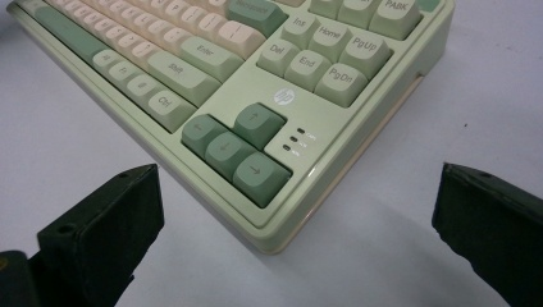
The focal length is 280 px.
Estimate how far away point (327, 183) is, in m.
0.122
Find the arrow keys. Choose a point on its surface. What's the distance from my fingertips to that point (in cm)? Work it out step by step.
Where the fingertips would meet: at (292, 174), depth ≈ 11.2 cm
Arrow keys: at (233, 149), depth ≈ 11.9 cm
Ahead = object depth − fingertip depth = 11.9 − 11.2 = 0.7 cm
Right of the fingertips ≈ -2.5 cm
Down from the fingertips ≈ -1.0 cm
Straight-line distance = √(ahead² + right² + down²) = √(0.7² + (-2.5)² + (-1.0)²) = 2.8 cm
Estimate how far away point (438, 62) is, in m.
0.157
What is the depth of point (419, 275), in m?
0.107
